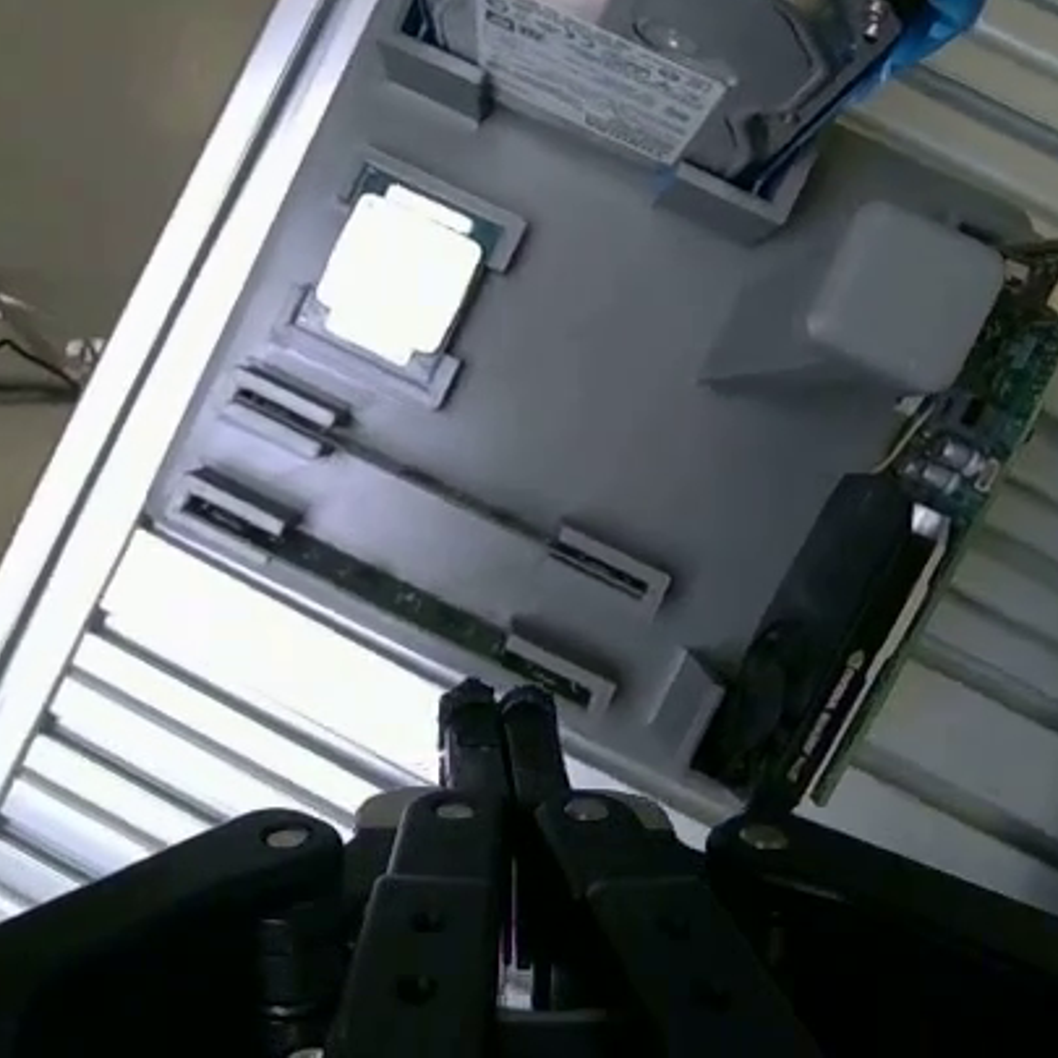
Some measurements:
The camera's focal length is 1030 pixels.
For a 0.03 m opening, is the square silver processor at (403,262) narrow enough? (Y/N)
N.
